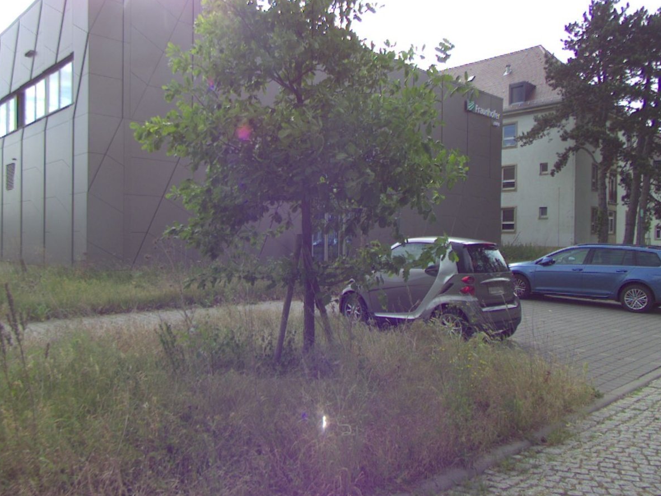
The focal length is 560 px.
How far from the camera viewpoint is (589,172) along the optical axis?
4733cm

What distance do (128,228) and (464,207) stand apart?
21169mm

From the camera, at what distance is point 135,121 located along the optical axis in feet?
17.3

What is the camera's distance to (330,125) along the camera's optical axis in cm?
557

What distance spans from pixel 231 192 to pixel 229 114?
854 mm

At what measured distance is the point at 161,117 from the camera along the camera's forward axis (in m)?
4.80

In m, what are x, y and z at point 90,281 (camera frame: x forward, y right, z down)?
(11.26, -5.11, 0.68)

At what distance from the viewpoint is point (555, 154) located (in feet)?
154

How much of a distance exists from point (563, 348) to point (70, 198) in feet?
49.9

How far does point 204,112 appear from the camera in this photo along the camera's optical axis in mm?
5790

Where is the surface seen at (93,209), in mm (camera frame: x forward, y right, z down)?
(16806, -7518, -1180)

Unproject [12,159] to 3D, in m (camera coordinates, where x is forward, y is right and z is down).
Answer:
(21.75, -13.31, -3.58)

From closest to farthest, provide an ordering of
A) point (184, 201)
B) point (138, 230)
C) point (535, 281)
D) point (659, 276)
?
point (184, 201) → point (659, 276) → point (535, 281) → point (138, 230)

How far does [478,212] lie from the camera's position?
3477 centimetres

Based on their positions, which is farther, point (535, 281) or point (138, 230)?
point (138, 230)

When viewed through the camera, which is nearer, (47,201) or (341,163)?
(341,163)

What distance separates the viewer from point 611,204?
51043mm

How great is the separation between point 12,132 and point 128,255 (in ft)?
30.3

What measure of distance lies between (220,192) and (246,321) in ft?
7.86

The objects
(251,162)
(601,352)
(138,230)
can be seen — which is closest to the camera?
(251,162)

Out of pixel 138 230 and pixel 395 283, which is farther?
pixel 138 230

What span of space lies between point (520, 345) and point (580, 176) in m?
41.1

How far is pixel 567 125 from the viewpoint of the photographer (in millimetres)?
46129
